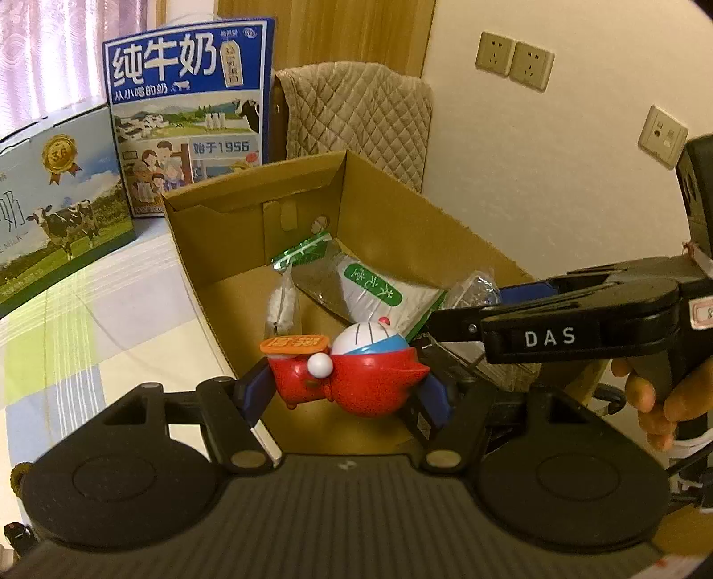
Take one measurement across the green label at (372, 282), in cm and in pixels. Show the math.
True size ≈ 6.3 cm
Endpoints: (347, 267), (401, 301)
Apparent size = √((401 − 347)² + (301 − 267)²) = 64 px
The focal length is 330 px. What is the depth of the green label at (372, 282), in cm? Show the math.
Depth = focal length × true size ÷ apparent size = 330 × 6.3 ÷ 64 = 32.5 cm
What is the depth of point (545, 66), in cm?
45.5
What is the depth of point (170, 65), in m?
0.292
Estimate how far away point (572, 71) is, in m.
0.418
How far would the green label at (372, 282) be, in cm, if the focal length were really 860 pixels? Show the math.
Depth = focal length × true size ÷ apparent size = 860 × 6.3 ÷ 64 = 84.7 cm
